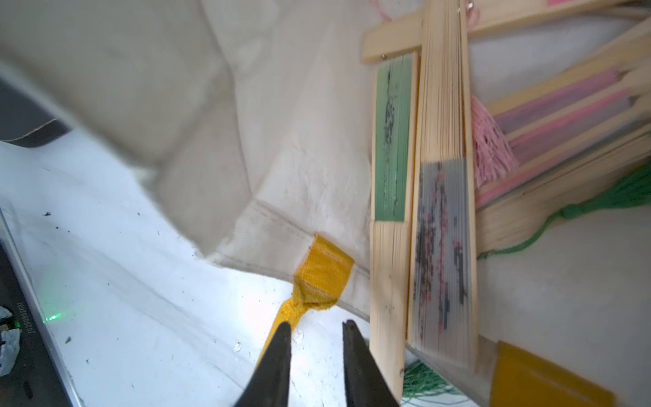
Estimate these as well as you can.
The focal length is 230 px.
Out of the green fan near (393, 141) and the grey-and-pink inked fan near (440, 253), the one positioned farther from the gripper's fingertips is the green fan.
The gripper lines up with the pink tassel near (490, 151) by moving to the right.
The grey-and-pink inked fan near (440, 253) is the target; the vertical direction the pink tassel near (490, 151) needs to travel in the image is down.
